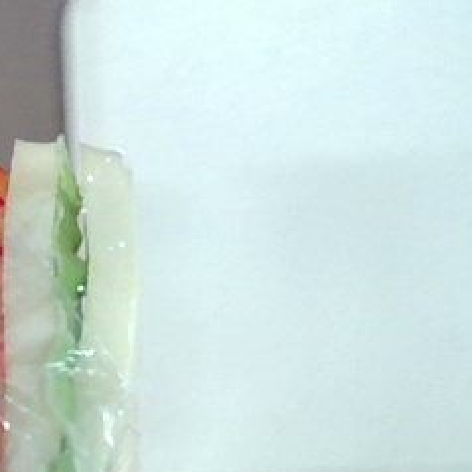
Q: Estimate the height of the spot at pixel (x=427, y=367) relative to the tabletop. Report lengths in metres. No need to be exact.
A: It's 0.00 m up.
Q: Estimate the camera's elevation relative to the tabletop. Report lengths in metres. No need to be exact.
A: The camera is at 0.35 m.
